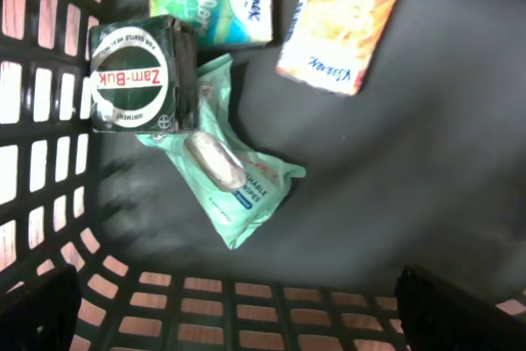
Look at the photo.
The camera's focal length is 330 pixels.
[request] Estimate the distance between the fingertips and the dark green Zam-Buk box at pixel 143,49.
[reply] 140 mm
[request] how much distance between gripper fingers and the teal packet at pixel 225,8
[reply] 165 mm
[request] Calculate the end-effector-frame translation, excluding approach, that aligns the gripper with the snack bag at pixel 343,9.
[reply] right by 66 mm, up by 70 mm
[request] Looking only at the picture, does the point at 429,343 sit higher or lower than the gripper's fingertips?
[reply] lower
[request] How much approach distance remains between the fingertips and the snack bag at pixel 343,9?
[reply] 152 mm
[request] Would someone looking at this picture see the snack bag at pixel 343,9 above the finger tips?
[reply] yes
